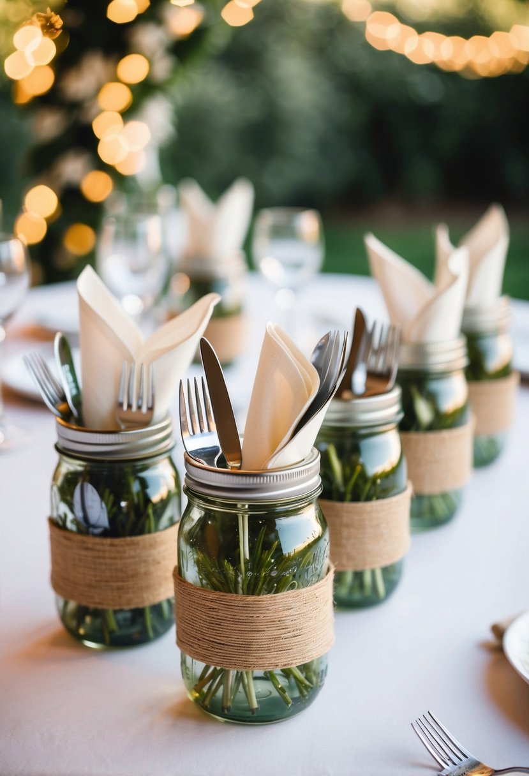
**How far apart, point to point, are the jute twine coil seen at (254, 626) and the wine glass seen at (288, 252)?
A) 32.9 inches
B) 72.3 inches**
A

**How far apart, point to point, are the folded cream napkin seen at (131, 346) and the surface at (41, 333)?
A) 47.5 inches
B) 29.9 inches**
B

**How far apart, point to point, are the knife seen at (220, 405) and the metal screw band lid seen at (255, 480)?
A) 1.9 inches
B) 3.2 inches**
B

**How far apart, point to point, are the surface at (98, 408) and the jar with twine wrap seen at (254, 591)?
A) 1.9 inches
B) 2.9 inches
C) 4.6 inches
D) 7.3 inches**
D

